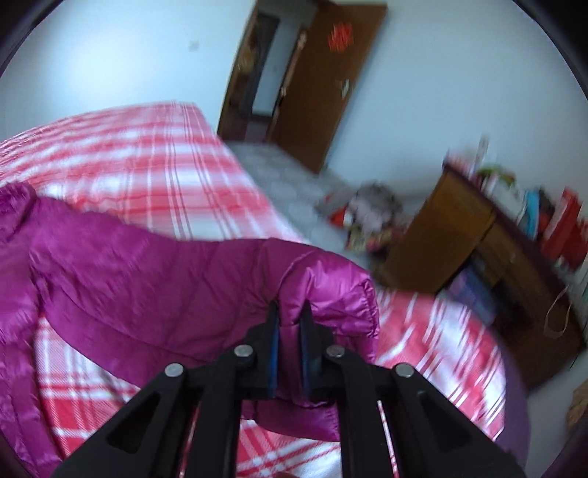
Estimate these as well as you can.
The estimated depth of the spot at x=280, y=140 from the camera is 2.48 m.
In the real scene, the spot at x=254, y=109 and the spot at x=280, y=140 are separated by 1.65 m, point to point.
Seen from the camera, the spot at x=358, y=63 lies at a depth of 1.36 m.
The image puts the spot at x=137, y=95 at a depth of 1.29 m.
